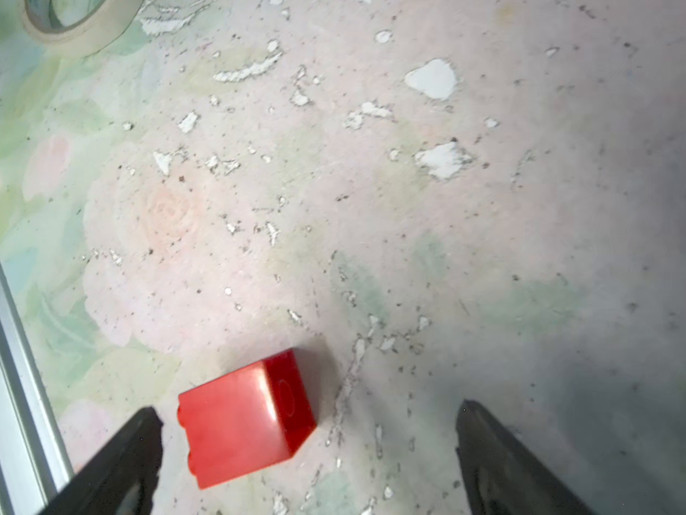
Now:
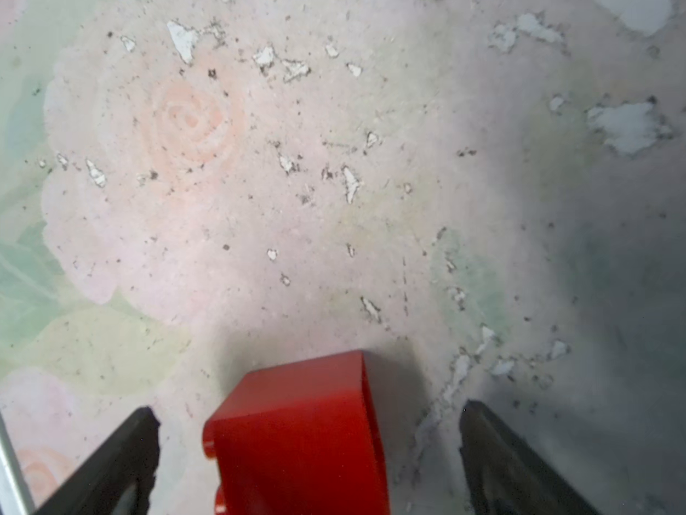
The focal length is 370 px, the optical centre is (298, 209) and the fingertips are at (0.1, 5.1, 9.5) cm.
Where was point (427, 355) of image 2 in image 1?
[336, 344]
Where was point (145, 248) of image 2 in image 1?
[148, 301]
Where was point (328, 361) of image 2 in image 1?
[269, 358]
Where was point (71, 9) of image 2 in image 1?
[97, 156]
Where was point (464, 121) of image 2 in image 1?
[338, 177]
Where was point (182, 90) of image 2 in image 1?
[164, 193]
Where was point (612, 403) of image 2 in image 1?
[467, 357]
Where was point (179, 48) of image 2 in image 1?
[161, 167]
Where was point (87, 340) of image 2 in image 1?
[115, 374]
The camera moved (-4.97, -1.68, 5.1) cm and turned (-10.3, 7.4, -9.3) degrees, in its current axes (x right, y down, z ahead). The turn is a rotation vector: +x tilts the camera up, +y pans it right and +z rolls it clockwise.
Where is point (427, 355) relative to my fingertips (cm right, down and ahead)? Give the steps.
Same point in image 1: (336, 344)
Lens distortion: small
With the camera's turn undone = (336, 344) rotated by (10.3, -7.4, 9.3) degrees = (272, 273)
Shift in x = 272 - 427 = -155 px
Pixels from centre = 272 - 298 = -26 px
Depth = (focal length * move right - pixels from centre * move ahead) / shift = (370 * (-4.97) - (-26) * 5.1) / (-155) = (-1838.9 - (-132.6)) / (-155) = -1706.3 / (-155) = 11.0 cm
Right of the camera ~ 3.8 cm
Down from the camera ~ 4.1 cm
From the fingertips = (right, down, depth) - fingertips = (3.8, 4.1, 11.0) - (0.1, 5.1, 9.5) = (3.7, -1.0, 1.5) cm
If I closed now, would that point be between the fingertips? no
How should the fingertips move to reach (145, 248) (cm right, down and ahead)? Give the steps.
Same point in image 1: (148, 301)
Lens distortion: small
With the camera's turn undone = (148, 301) rotated by (10.3, -7.4, 9.3) degrees = (85, 206)
Shift in x = 85 - 145 = -60 px
Pixels from centre = 85 - 298 = -213 px
Depth = (focal length * move right - pixels from centre * move ahead) / shift = (370 * (-4.97) - (-213) * 5.1) / (-60) = (-1838.9 - (-1086.3)) / (-60) = -752.6 / (-60) = 12.5 cm
Right of the camera = (x - centre x) * depth / focal length = (145 - 298) * 12.5 / 370 = -5.2 cm
Down from the camera = (y - centre y) * depth / focal length = (248 - 209) * 12.5 / 370 = 1.3 cm
From the fingertips = (right, down, depth) - fingertips = (-5.2, 1.3, 12.5) - (0.1, 5.1, 9.5) = (-5.3, -3.8, 3.0) cm
If I closed now, would that point be between the fingertips? no
